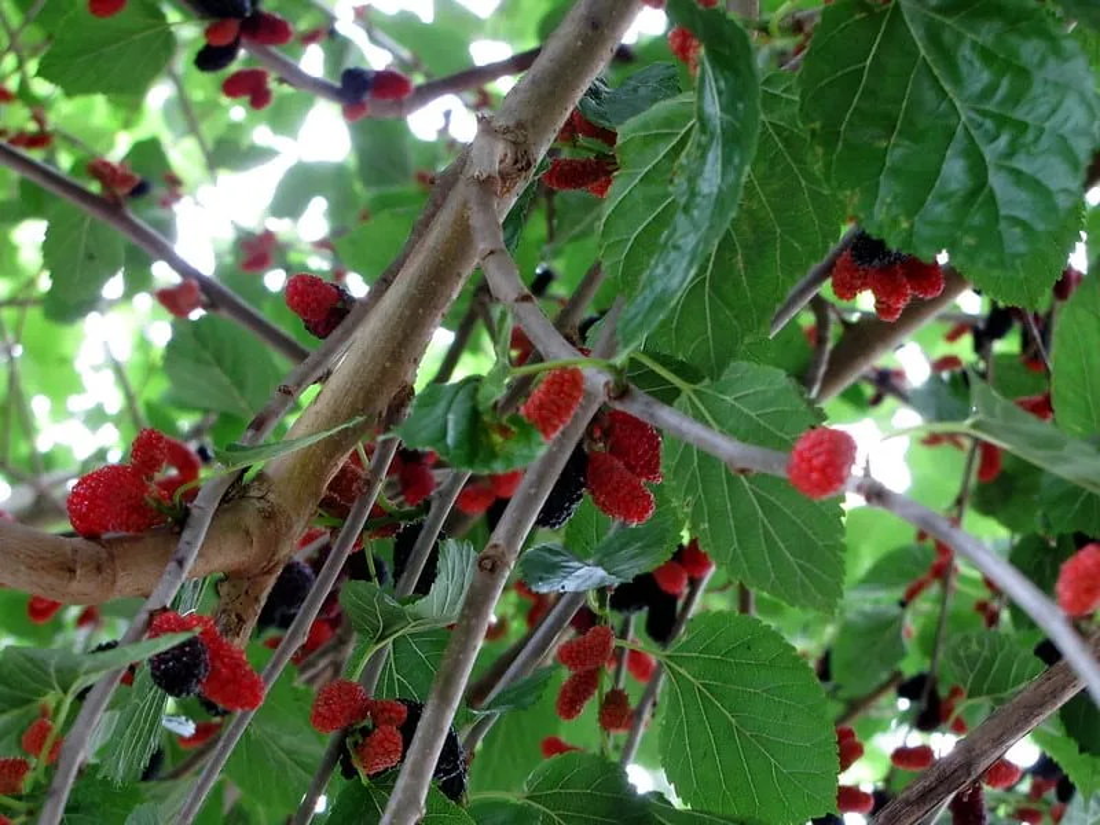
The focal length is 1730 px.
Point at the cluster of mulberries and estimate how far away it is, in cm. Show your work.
Location: (134, 488)
Edge pixels: (72, 524), (193, 453)
Apparent size = √((193 − 72)² + (524 − 453)²) = 140 px
Real size ≈ 3.0 cm
Depth = focal length × real size ÷ apparent size = 1730 × 3.0 ÷ 140 = 37.1 cm
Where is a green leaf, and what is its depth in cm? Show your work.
Location: (758, 244)
Edge pixels: (703, 370), (794, 79)
Apparent size = √((794 − 703)² + (370 − 79)²) = 305 px
Real size ≈ 7.2 cm
Depth = focal length × real size ÷ apparent size = 1730 × 7.2 ÷ 305 = 40.8 cm
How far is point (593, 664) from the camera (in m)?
0.457
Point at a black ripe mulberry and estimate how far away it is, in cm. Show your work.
Location: (565, 492)
Edge pixels: (547, 528), (585, 453)
Apparent size = √((585 − 547)² + (528 − 453)²) = 84 px
Real size ≈ 2.0 cm
Depth = focal length × real size ÷ apparent size = 1730 × 2.0 ÷ 84 = 41.2 cm
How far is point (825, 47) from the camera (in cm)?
37.7
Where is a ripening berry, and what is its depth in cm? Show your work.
Location: (113, 502)
Edge pixels: (65, 503), (165, 514)
Apparent size = √((165 − 65)² + (514 − 503)²) = 101 px
Real size ≈ 2.1 cm
Depth = focal length × real size ÷ apparent size = 1730 × 2.1 ÷ 101 = 36.0 cm
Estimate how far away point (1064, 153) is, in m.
0.358
